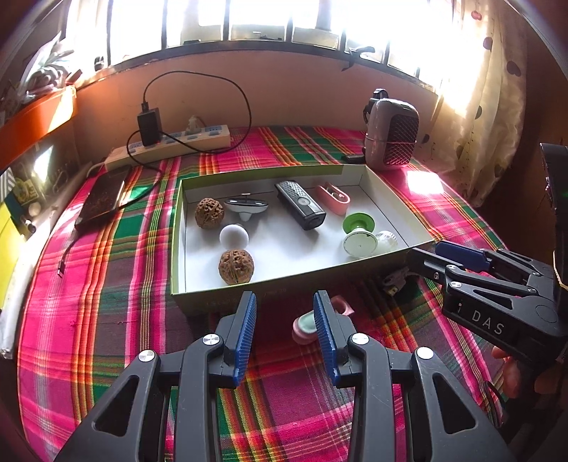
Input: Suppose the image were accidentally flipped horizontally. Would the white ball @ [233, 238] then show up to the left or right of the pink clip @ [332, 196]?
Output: right
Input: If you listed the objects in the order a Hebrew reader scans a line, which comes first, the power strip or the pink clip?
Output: the pink clip
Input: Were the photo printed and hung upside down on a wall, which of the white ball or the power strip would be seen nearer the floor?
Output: the power strip
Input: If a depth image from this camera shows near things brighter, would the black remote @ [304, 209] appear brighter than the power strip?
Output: yes
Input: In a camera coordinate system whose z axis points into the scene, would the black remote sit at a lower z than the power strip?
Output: yes
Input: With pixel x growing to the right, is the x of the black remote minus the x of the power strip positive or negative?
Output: positive
